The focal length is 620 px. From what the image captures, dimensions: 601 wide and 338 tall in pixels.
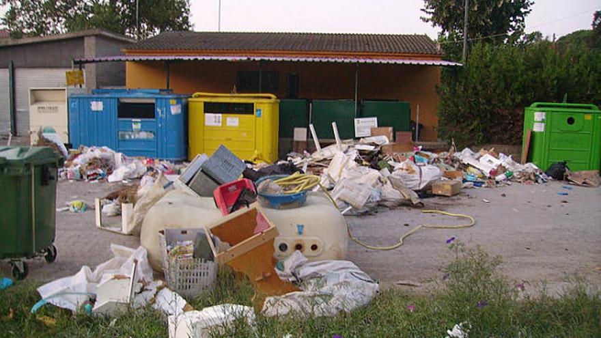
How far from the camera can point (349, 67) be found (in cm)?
2031

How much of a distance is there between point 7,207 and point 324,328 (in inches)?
125

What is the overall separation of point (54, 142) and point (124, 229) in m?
5.29

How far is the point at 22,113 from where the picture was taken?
2192cm

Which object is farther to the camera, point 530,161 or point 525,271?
point 530,161

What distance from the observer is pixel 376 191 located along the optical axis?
948cm

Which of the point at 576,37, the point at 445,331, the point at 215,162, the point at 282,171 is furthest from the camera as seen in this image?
the point at 576,37

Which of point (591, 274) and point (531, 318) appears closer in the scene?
point (531, 318)

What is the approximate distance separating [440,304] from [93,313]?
2579 millimetres

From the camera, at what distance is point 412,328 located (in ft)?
14.0

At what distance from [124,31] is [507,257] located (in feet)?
107

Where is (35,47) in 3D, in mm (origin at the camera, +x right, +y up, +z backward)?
(-9079, 4160, -21219)

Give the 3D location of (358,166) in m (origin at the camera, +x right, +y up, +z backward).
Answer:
(1.03, 0.04, -10.95)

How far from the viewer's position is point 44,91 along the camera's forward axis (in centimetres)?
1584

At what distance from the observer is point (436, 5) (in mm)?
27797

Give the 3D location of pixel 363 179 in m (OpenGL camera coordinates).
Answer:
(1.01, -0.17, -9.91)

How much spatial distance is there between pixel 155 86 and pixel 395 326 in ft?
59.4

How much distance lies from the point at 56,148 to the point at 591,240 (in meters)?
8.97

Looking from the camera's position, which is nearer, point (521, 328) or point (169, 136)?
point (521, 328)

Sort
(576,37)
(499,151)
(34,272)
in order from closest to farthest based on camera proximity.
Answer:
(34,272) < (499,151) < (576,37)

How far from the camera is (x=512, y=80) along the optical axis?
14.6 m

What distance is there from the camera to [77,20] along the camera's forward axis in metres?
35.2

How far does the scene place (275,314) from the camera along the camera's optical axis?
4.52 metres
